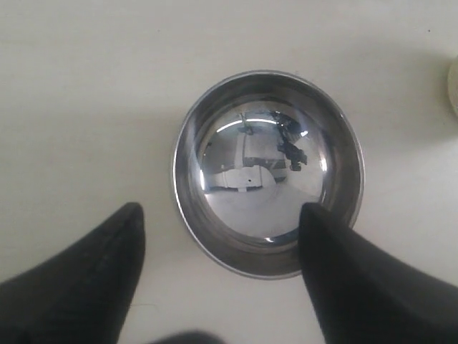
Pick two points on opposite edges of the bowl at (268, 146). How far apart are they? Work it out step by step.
True span ≈ 13.5 cm
Opposite edges: (192, 235), (338, 106)
Span in pixels = √((338 − 192)² + (235 − 106)²) = 195 px
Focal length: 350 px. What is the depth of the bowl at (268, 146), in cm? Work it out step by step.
Depth = focal length × true span ÷ span in pixels = 350 × 13.5 ÷ 195 = 24.2 cm
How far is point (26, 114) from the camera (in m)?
0.270
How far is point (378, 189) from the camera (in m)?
0.337
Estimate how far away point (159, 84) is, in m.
0.300
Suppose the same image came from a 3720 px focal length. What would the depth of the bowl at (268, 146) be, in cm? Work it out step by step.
Depth = focal length × true span ÷ span in pixels = 3720 × 13.5 ÷ 195 = 257.5 cm
